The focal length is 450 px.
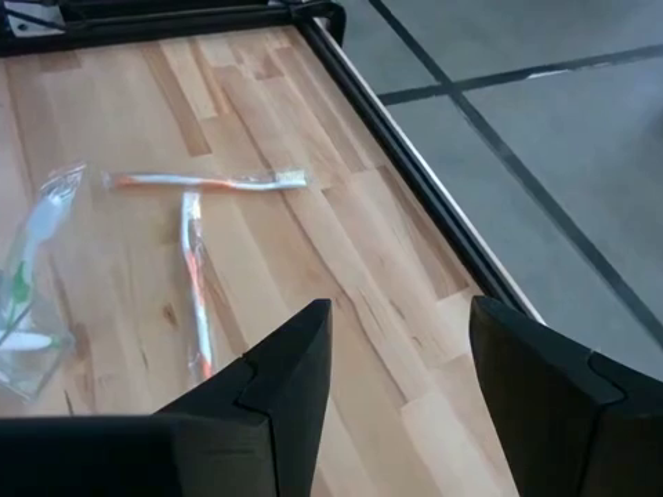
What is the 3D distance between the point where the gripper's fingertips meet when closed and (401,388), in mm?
292

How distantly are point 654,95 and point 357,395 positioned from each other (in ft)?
8.91

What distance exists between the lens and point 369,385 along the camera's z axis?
0.38 m

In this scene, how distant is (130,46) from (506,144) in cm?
164.3

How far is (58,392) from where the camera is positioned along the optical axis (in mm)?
344

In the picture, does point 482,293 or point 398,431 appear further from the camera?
point 482,293

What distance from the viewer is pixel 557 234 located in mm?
1640

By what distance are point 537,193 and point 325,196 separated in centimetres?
151.6

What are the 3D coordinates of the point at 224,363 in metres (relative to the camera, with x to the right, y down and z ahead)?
(-0.085, 0.093, 0.371)

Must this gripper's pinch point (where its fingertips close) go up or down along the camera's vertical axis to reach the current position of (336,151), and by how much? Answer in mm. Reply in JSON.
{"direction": "up", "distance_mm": 129}

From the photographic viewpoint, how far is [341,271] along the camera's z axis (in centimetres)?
43.3

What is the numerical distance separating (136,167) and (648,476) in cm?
48.5

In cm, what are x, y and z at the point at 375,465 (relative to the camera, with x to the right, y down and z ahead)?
(3.4, 16.7, 34.4)

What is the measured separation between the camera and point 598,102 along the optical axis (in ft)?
7.06

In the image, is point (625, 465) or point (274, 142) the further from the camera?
point (274, 142)

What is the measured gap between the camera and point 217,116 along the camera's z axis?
51.8 cm

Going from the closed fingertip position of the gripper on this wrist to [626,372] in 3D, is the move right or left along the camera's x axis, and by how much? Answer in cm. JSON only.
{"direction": "right", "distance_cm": 2.8}

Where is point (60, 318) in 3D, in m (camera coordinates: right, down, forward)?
(-0.214, 0.055, 0.373)

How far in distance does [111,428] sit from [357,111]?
1.818 feet

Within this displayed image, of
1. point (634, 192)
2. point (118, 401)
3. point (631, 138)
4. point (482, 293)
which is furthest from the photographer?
point (631, 138)

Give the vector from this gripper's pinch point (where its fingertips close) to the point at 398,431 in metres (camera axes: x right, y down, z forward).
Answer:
(0.035, 0.129, 0.252)

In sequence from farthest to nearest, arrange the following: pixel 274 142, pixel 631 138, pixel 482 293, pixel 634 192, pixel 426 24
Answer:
pixel 426 24 → pixel 631 138 → pixel 634 192 → pixel 274 142 → pixel 482 293

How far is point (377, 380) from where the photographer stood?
38.0 cm

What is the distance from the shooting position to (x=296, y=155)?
0.50 metres

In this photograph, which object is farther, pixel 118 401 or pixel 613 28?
pixel 613 28

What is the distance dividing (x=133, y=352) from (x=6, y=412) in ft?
0.28

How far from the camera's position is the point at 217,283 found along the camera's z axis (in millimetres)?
408
